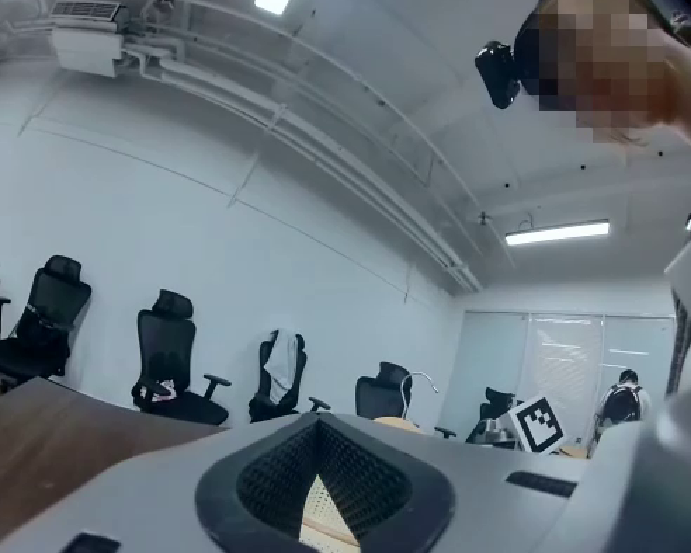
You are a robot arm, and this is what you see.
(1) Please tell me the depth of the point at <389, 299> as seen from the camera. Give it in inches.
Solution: 110.8 inches
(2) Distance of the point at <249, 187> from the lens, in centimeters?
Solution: 189.2 centimeters
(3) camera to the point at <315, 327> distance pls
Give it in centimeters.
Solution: 209.5 centimeters
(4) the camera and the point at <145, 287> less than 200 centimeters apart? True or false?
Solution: True
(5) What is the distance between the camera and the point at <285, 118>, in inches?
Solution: 61.3 inches
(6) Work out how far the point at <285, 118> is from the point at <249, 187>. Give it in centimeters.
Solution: 71.6 centimeters
